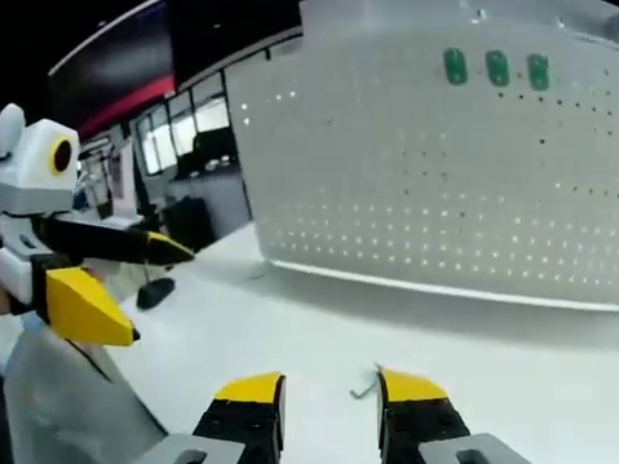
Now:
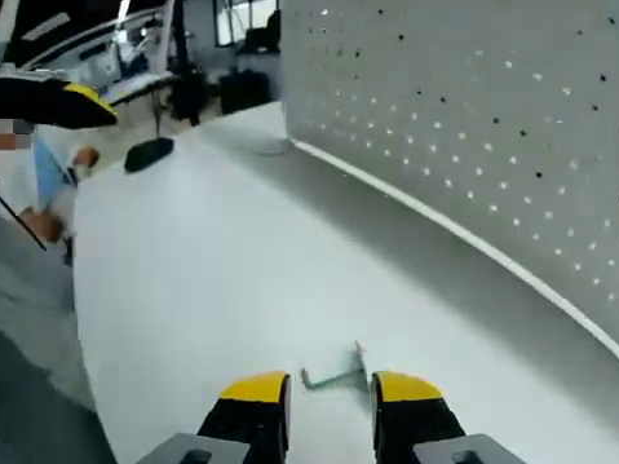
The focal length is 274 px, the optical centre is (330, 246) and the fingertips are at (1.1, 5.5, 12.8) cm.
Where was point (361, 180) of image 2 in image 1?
[338, 274]
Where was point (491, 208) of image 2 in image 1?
[455, 266]
